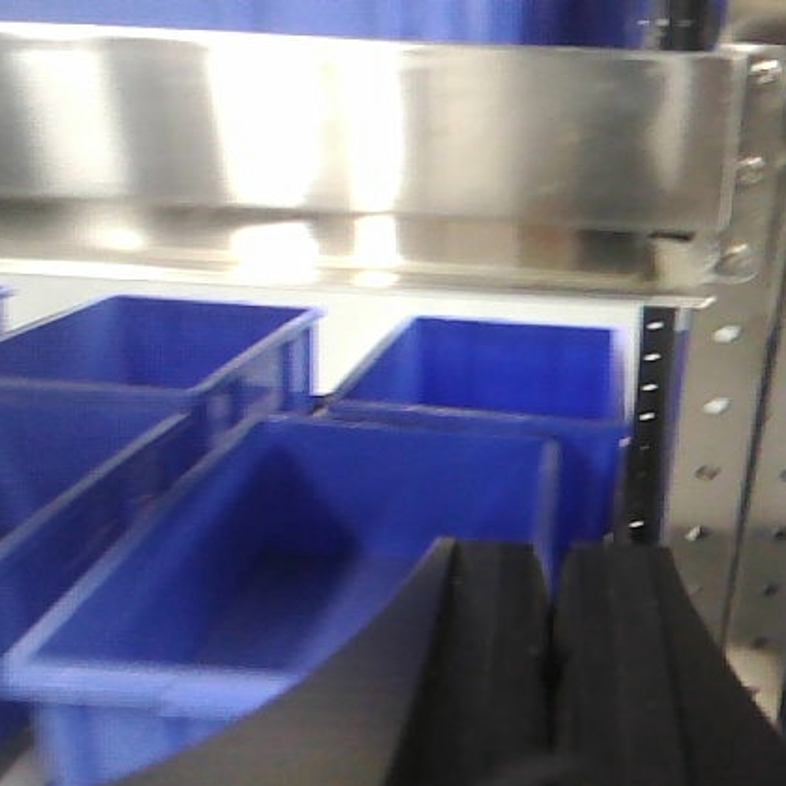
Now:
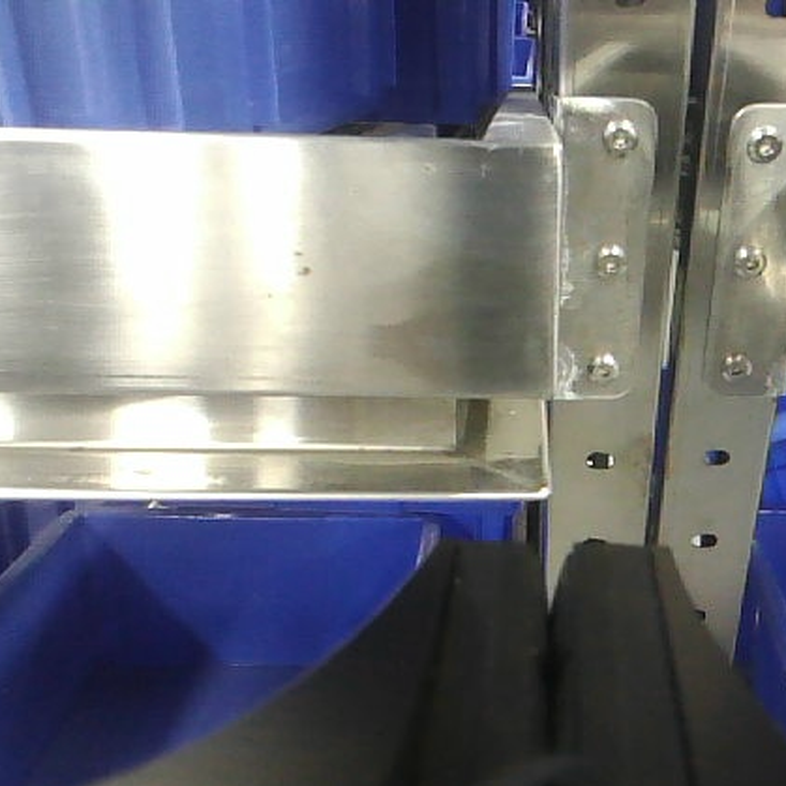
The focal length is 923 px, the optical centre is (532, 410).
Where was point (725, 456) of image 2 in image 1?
out of view
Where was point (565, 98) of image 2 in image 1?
[725, 44]
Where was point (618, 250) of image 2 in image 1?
[757, 160]
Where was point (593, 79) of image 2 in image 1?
[747, 33]
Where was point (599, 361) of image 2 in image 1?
[736, 249]
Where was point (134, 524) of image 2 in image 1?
[302, 430]
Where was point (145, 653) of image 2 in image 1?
[302, 542]
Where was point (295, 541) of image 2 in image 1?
[434, 450]
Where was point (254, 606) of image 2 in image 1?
[395, 506]
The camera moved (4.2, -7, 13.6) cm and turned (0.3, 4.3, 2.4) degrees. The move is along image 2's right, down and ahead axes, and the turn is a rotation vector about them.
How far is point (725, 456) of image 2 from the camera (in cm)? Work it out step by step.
Same point in image 1: out of view, so can't triangulate
Depth ≈ 42.7 cm
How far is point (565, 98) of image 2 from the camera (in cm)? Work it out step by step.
Same point in image 1: (725, 44)
Lens distortion: small
Without the rotation = (725, 44) rotated by (-0.3, -4.3, -2.4) degrees = (638, 48)
Parallax in x = 638 - 565 = 73 px
Pixels from centre = 638 - 532 = 106 px
Depth = (focal length * move right - pixels from centre * move ahead) / parallax = (923 * 4.2 - 106 * 13.6) / 73 = (3876.6 - 1441.6) / 73 = 2435 / 73 = 33.4 cm
